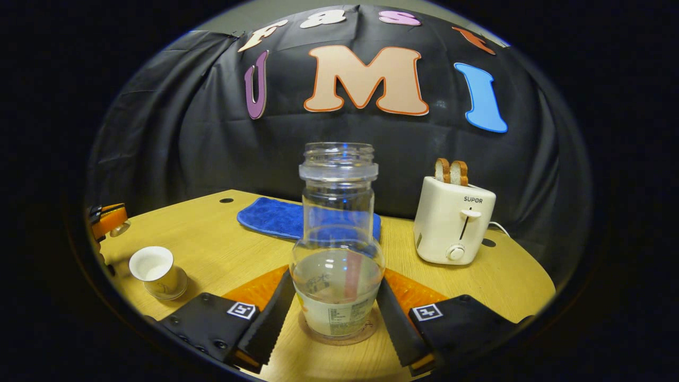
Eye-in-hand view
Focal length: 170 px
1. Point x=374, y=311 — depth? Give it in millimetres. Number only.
148
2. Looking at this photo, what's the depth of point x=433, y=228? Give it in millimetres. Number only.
245
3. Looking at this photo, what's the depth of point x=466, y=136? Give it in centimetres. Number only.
33.5
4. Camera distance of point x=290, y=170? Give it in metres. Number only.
0.554
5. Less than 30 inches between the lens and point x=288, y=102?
yes
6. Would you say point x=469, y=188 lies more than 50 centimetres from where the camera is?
no
